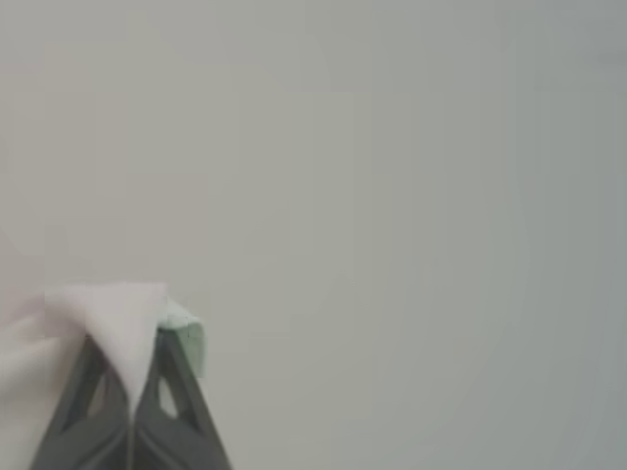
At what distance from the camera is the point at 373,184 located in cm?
37.7

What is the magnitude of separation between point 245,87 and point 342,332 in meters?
0.15

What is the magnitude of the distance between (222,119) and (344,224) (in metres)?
0.09

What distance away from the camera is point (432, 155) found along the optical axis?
38.2 centimetres

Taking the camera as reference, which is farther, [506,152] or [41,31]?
[506,152]

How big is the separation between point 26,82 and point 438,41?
22.0cm

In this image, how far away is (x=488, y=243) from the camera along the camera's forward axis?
39.4 cm

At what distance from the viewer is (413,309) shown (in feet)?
1.27

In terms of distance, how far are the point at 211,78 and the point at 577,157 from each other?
0.21 m

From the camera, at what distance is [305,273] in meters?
0.37

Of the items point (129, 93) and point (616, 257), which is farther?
point (616, 257)

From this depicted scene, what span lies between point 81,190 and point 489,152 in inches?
8.97

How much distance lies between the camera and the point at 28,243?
345 millimetres

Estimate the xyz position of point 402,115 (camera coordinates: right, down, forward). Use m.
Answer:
(0.046, -0.066, 0.375)

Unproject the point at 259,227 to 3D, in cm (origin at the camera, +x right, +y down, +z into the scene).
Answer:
(-3.0, -0.4, 36.5)

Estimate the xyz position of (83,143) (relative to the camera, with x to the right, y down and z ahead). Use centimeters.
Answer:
(-12.7, -5.2, 34.0)

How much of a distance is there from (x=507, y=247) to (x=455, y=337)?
0.06 meters

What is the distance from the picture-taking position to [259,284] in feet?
1.21

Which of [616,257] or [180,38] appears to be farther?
[616,257]

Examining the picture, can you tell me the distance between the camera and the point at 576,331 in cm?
40.9

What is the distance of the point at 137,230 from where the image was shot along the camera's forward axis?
0.35 m
